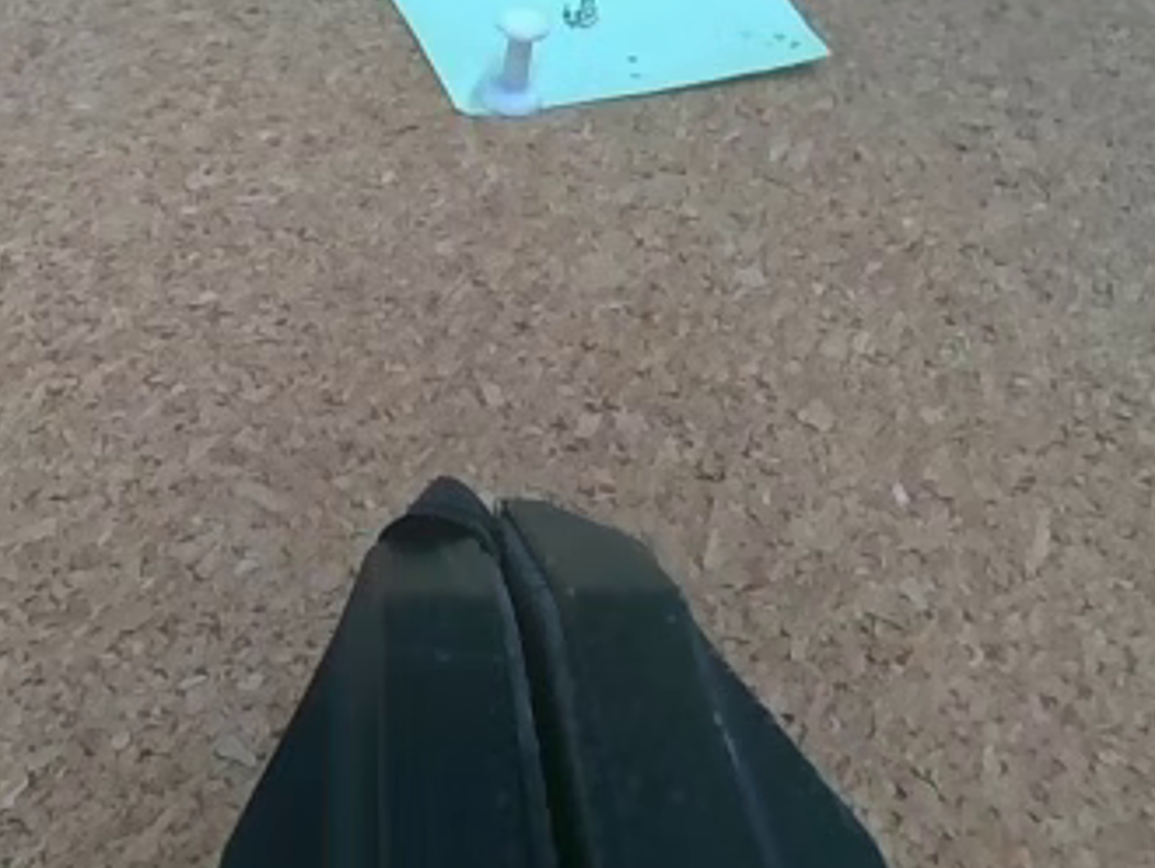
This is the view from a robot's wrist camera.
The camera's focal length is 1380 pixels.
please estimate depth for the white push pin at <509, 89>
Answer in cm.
17.3 cm

